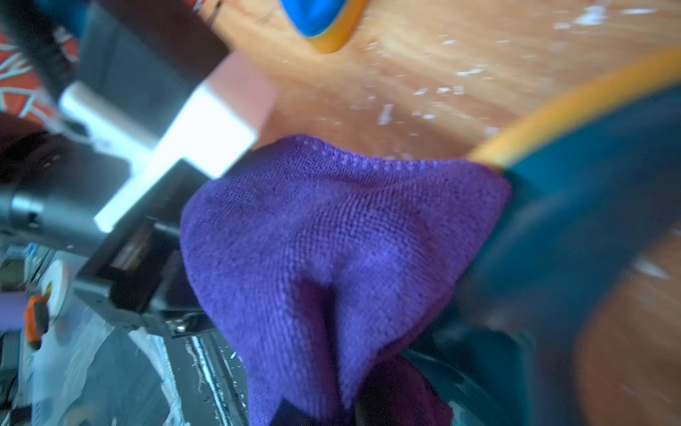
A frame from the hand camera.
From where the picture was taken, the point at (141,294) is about 10.4 cm away.
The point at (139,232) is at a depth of 10.2 cm.
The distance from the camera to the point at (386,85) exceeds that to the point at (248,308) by 15.9 cm.
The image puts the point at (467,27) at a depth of 19.8 cm.
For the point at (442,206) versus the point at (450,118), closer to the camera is the point at (442,206).
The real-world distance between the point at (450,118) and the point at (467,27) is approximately 7.7 cm.
